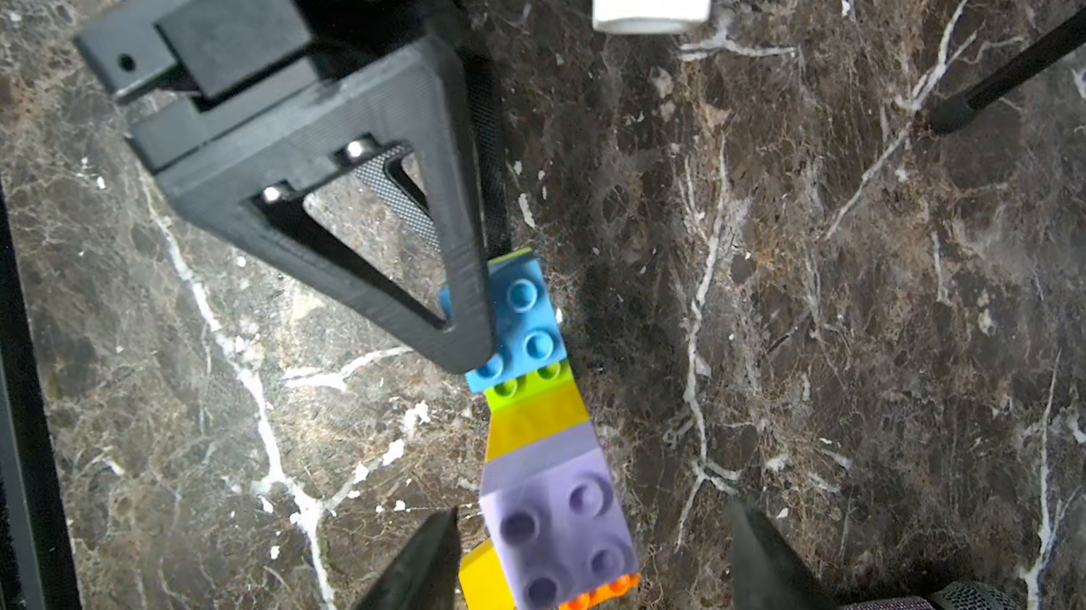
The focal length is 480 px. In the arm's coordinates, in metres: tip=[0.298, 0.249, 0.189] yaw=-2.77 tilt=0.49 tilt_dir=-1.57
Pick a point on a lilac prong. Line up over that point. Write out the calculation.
Lilac prong: at (562, 517)
Spot straight below the gripper: (570, 476)
Gap right in the image ≈ -0.003 m
Gap up in the image ≈ -0.010 m
Image right, in the arm's axes = (cos(yaw), sin(yaw)) = (cos(-2.77), sin(-2.77)) = (-0.932, -0.363)
Image up, in the arm's axes = (-sin(yaw), cos(yaw)) = (0.363, -0.932)
Move = gap right × image right + gap up × image up = -0.003 × (-0.932, -0.363) + (-0.010) × (0.363, -0.932) = (-0.001, 0.010) m
New position = tip + move = (0.298, 0.249) + (-0.001, 0.010) = (0.297, 0.259) m
Distance to move = √((-0.001)² + 0.010²) = 0.010 m
Lined up already (within 0.02 m)? 0.010 < 0.02, so yes
